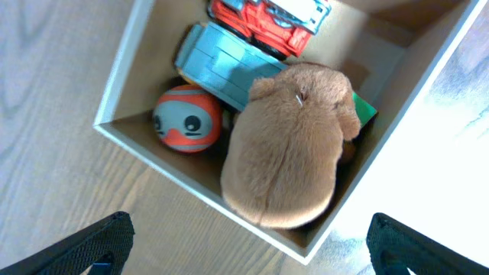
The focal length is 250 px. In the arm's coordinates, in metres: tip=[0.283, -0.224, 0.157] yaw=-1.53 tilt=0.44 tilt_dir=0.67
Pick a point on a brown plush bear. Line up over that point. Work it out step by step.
Brown plush bear: pixel (298, 121)
Where the gripper would land: (266, 190)
Gap right in the picture ~ 0.016 m
Gap up in the picture ~ 0.039 m
Picture right, in the arm's axes = (cos(yaw), sin(yaw)) = (cos(-1.53), sin(-1.53)) = (0.041, -0.999)
Picture up, in the arm's axes = (-sin(yaw), cos(yaw)) = (0.999, 0.041)
Move = gap right * picture right + gap up * picture up = 0.016 * (0.041, -0.999) + 0.039 * (0.999, 0.041) = (0.040, -0.014) m
Target = tip + move = (0.283, -0.224) + (0.040, -0.014) = (0.323, -0.238) m
Length of the move = sqrt(0.040**2 + (-0.014)**2) = 0.042 m
Lined up before moving (within 0.02 m)? 0.042 >= 0.02, so no
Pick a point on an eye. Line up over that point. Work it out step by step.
Eye: pixel (192, 121)
Where the gripper would land: (266, 190)
Gap right in the picture ~ -0.070 m
Gap up in the picture ~ 0.036 m
Picture right, in the arm's axes = (cos(yaw), sin(yaw)) = (cos(-1.53), sin(-1.53)) = (0.041, -0.999)
Picture up, in the arm's axes = (-sin(yaw), cos(yaw)) = (0.999, 0.041)
Move = gap right * picture right + gap up * picture up = -0.070 * (0.041, -0.999) + 0.036 * (0.999, 0.041) = (0.033, 0.071) m
Target = tip + move = (0.283, -0.224) + (0.033, 0.071) = (0.316, -0.153) m
Length of the move = sqrt(0.033**2 + 0.071**2) = 0.078 m
Lined up before moving (within 0.02 m)? 0.078 >= 0.02, so no
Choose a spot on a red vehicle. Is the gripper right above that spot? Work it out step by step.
Red vehicle: pixel (258, 20)
Where the gripper would land: (266, 190)
Gap right in the picture ~ -0.017 m
Gap up in the picture ~ 0.111 m
Picture right, in the arm's axes = (cos(yaw), sin(yaw)) = (cos(-1.53), sin(-1.53)) = (0.041, -0.999)
Picture up, in the arm's axes = (-sin(yaw), cos(yaw)) = (0.999, 0.041)
Move = gap right * picture right + gap up * picture up = -0.017 * (0.041, -0.999) + 0.111 * (0.999, 0.041) = (0.110, 0.022) m
Target = tip + move = (0.283, -0.224) + (0.110, 0.022) = (0.393, -0.202) m
Length of the move = sqrt(0.110**2 + 0.022**2) = 0.112 m
Lined up (within 0.02 m)? 0.112 >= 0.02, so no
